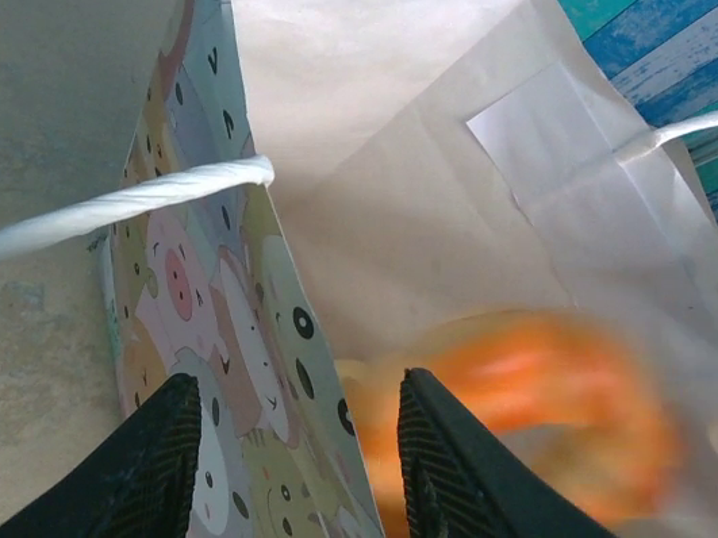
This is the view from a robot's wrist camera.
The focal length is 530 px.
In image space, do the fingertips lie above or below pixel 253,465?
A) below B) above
B)
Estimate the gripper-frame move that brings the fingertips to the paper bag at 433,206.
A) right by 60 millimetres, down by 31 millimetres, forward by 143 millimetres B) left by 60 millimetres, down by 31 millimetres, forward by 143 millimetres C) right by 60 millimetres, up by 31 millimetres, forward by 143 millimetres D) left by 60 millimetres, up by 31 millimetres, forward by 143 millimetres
A)
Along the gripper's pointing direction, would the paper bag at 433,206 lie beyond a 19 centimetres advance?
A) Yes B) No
B)
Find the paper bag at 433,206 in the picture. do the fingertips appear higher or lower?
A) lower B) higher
A)
